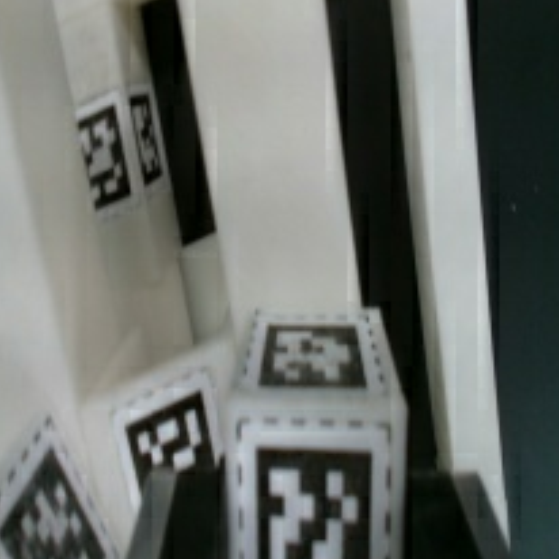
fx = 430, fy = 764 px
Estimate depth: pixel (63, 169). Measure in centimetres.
The distance from the camera to pixel (63, 169) is 12.1 cm.
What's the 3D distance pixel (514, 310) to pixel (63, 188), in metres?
The direct distance between pixel (514, 310) and pixel (63, 188) works out to 0.199 m.
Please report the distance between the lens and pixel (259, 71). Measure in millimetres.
From the viewpoint of this photo, pixel (259, 71) is 96 mm away.
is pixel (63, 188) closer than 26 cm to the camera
yes
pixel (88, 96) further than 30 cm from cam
no
